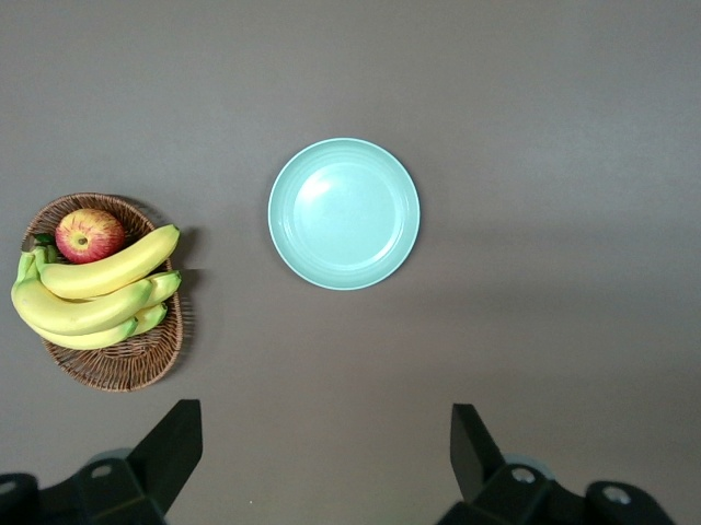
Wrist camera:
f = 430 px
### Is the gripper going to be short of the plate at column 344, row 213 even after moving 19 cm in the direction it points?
yes

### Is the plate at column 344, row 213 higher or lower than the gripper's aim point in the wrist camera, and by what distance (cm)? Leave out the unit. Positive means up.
9.8

